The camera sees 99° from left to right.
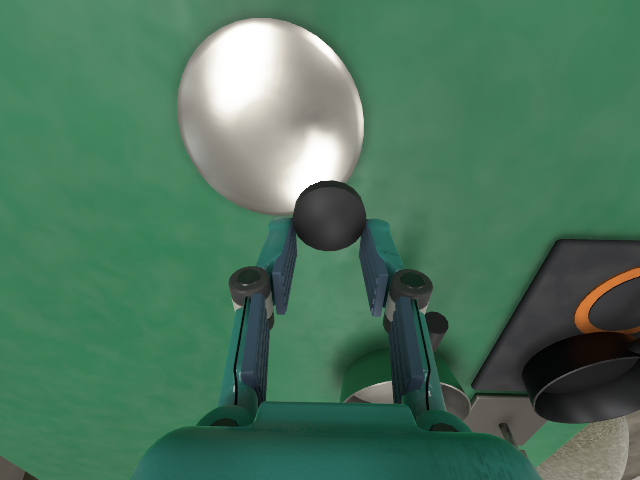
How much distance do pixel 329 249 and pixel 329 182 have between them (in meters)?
0.03

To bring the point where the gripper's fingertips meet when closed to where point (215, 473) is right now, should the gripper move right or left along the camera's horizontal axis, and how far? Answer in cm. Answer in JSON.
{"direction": "left", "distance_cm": 2.1}

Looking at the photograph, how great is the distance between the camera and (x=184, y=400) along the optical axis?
48.3 centimetres

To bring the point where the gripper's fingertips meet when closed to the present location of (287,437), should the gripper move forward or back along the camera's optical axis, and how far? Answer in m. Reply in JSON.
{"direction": "back", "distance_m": 0.087}

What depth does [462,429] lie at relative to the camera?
0.06 metres

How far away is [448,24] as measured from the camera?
189mm

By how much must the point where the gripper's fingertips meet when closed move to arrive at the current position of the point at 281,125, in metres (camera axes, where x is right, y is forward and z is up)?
(-0.035, 0.080, 0.097)

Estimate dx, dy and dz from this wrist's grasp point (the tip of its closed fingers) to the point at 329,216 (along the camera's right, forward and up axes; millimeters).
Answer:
(0, -11, 18)

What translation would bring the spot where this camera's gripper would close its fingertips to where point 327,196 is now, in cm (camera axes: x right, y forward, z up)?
(-0.1, -1.2, 2.6)

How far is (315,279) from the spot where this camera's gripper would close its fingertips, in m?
0.19

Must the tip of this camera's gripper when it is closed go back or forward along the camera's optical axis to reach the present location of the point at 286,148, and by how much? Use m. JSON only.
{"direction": "forward", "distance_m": 0.090}

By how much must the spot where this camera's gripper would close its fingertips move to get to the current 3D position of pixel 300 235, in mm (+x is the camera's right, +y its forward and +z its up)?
(-14, 1, 9)

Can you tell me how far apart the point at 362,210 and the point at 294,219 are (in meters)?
0.03

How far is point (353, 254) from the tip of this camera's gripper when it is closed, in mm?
166

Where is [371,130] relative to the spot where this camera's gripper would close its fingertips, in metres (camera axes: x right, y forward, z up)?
(0.038, 0.091, 0.097)

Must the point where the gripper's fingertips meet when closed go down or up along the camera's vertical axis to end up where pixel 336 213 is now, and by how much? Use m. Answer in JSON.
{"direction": "up", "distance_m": 0.019}

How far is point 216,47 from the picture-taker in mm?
191

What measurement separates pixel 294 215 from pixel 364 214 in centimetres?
3.3

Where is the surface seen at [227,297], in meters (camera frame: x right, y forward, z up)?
(-0.114, 0.339, -0.071)

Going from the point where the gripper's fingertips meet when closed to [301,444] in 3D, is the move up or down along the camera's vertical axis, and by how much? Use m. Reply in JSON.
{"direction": "down", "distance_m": 0.029}
